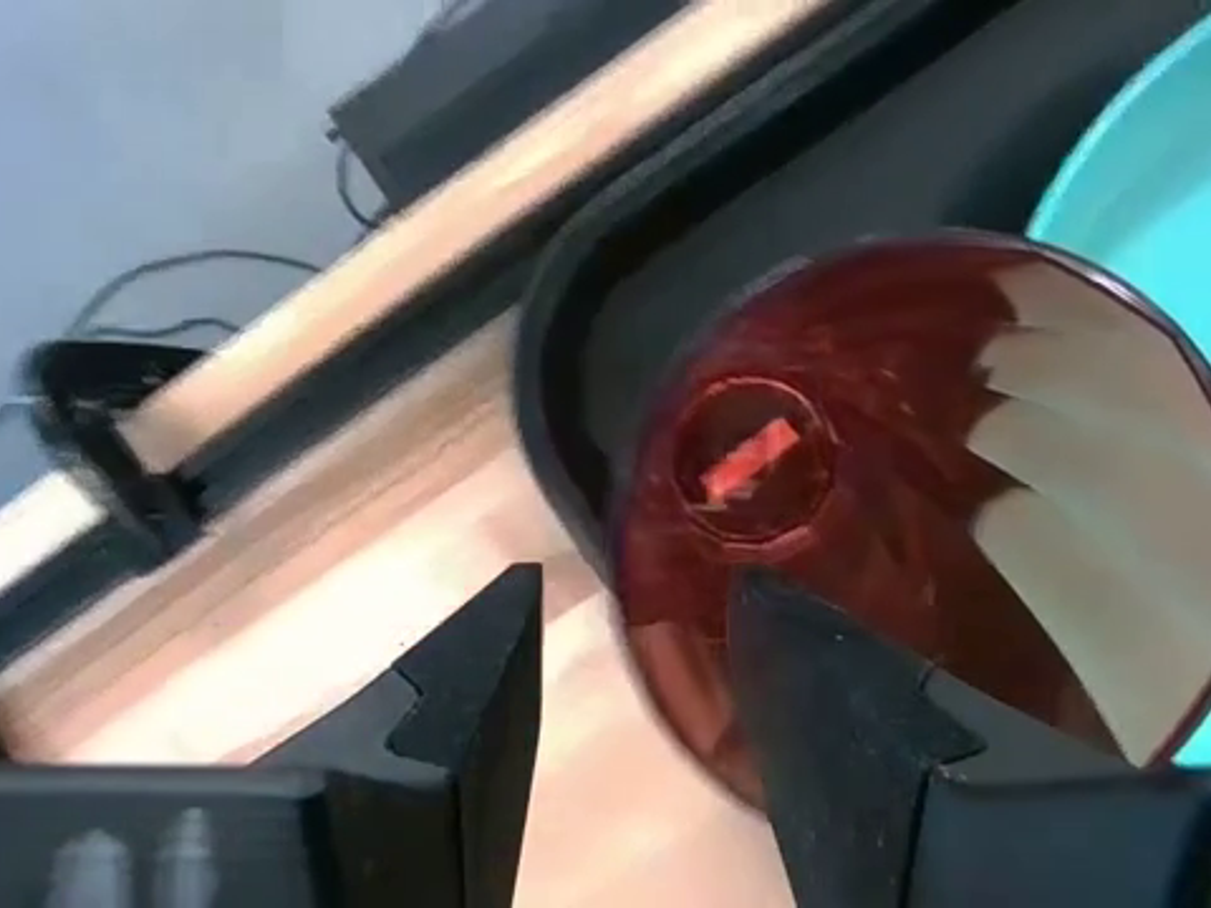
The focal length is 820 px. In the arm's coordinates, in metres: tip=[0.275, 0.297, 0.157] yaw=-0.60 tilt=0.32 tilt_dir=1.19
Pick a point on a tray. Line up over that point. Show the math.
Tray: pixel (904, 129)
Spot straight below the gripper: (638, 500)
Offset right in the picture ~ 0.084 m
Offset up in the picture ~ 0.119 m
Picture right, in the arm's axes = (cos(yaw), sin(yaw)) = (cos(-0.60), sin(-0.60)) = (0.825, -0.565)
Picture up, in the arm's axes = (-sin(yaw), cos(yaw)) = (0.565, 0.825)
Move = offset right * picture right + offset up * picture up = 0.084 * (0.825, -0.565) + 0.119 * (0.565, 0.825) = (0.137, 0.051) m
Goal = tip + move = (0.275, 0.297) + (0.137, 0.051) = (0.412, 0.348) m
Length of the move = sqrt(0.137**2 + 0.051**2) = 0.146 m
Already lined up (within 0.02 m)? 0.146 >= 0.02, so no
